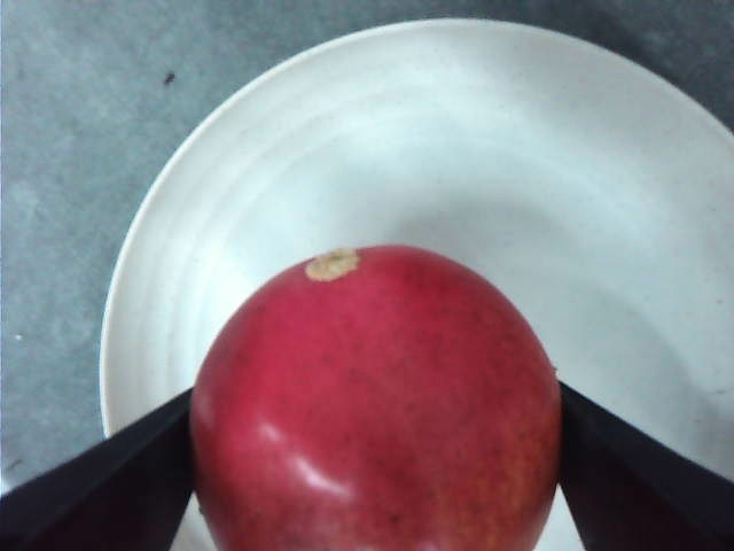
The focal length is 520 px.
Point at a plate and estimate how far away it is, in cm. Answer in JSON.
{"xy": [596, 185], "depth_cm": 15.4}
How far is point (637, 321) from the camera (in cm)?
15.3
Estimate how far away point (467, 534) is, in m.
0.08
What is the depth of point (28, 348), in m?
0.20
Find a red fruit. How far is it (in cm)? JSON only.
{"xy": [377, 402], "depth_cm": 8.1}
